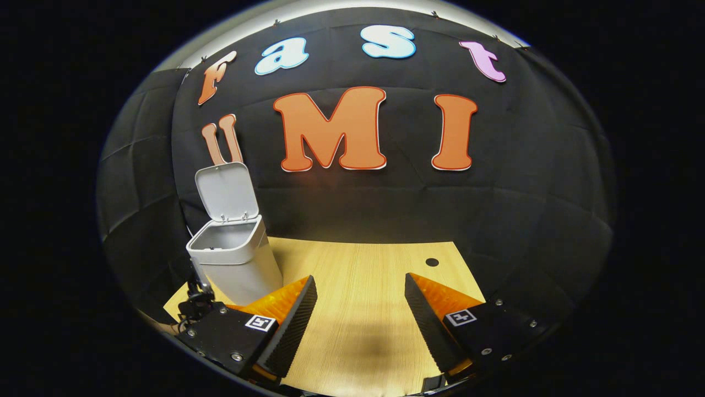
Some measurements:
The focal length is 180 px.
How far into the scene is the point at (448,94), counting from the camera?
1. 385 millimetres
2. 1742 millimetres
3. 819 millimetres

1

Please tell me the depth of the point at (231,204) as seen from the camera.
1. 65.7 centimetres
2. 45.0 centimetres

2

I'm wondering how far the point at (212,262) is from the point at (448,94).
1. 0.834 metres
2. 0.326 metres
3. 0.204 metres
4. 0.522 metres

1

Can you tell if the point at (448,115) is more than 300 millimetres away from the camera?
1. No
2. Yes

2

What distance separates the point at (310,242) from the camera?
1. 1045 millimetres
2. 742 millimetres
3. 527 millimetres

2

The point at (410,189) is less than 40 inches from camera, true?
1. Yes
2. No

1

